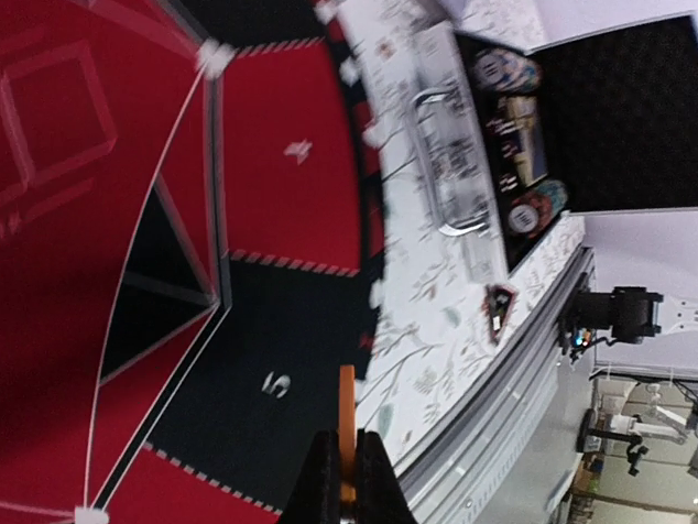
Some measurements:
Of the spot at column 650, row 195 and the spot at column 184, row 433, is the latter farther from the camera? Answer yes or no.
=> No.
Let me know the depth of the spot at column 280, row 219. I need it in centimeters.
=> 17.2
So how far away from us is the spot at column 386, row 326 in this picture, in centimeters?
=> 22.6
